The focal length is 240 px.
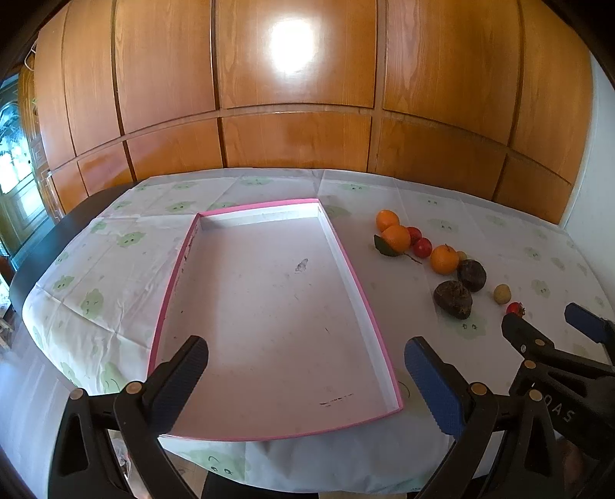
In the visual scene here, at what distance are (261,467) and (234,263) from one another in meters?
0.227

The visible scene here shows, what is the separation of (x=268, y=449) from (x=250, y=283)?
0.173m

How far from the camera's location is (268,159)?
55.7 cm

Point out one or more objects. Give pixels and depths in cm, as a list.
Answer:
- shallow pink-rimmed tray (351, 278): 23.3 cm

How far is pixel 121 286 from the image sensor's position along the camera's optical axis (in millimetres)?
258

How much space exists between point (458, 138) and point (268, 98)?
1.553 feet

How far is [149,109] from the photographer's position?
1.500ft

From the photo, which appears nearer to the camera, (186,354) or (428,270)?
(186,354)

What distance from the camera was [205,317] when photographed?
0.733ft

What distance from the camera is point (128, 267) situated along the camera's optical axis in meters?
0.285

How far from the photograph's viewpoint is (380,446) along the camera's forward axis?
136 mm

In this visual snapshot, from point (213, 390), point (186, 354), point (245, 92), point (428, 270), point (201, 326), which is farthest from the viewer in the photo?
point (245, 92)

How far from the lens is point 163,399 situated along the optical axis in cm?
6.1

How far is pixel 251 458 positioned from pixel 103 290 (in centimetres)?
30.3

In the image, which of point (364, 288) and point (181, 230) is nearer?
point (364, 288)

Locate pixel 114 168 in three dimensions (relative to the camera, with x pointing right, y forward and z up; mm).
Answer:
(-706, 594, 366)

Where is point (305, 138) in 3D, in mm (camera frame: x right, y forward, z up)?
(-1, 508, 312)

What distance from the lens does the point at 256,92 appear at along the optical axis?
437 millimetres
